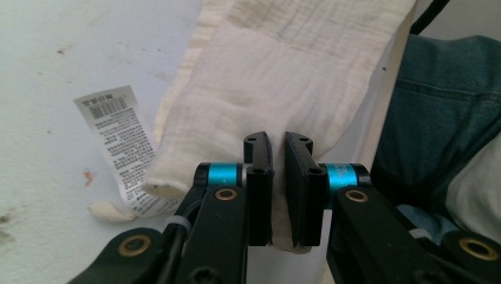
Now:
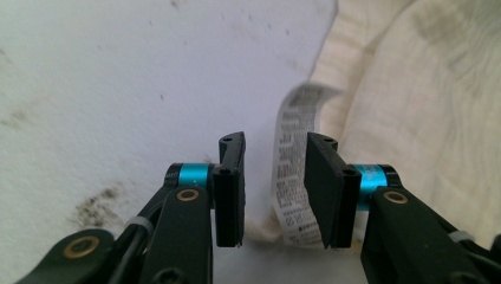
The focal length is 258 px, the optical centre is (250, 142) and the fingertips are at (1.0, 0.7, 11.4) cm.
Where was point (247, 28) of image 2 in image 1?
[124, 56]
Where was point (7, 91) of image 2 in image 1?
out of view
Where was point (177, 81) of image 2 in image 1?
[63, 115]
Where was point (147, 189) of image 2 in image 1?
[36, 208]
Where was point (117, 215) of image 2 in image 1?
[10, 234]
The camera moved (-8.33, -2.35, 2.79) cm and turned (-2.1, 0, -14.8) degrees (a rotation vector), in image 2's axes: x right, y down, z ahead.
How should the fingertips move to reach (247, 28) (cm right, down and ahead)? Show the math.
In image 1: (124, 56)
Lens distortion: small
With the camera's turn undone = (124, 56) rotated by (2.1, 0, 14.8) degrees = (150, 15)
Shift in x = 150 − 247 = -97 px
Pixels from centre = 150 − 250 = -100 px
Depth = (focal length × move right − pixels from centre × move ahead) / shift = (258 × (-8.33) − (-100) × 2.79) / (-97) = (-2149.14 − (-279)) / (-97) = -1870.14 / (-97) = 19.3 cm
Right of the camera = (x − centre x) × depth / focal length = (247 − 250) × 19.3 / 258 = -0.2 cm
Down from the camera = (y − centre y) × depth / focal length = (28 − 142) × 19.3 / 258 = -8.5 cm
From the fingertips = (right, down, depth) − fingertips = (-0.2, -8.5, 19.3) − (1.0, 0.7, 11.4) = (-1.2, -9.2, 7.9) cm
Between the fingers? no
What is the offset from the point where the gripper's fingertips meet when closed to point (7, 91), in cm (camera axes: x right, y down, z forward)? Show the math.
In image 1: out of view, so can't triangulate
Depth by eye ≈ 14.4 cm
Right of the camera = (x − centre x) × depth / focal length = (7 − 250) × 14.4 / 258 = -13.6 cm
Down from the camera = (y − centre y) × depth / focal length = (91 − 142) × 14.4 / 258 = -2.8 cm
From the fingertips = (right, down, depth) − fingertips = (-13.6, -2.8, 14.4) − (1.0, 0.7, 11.4) = (-14.6, -3.5, 3.0) cm
Between the fingers? no
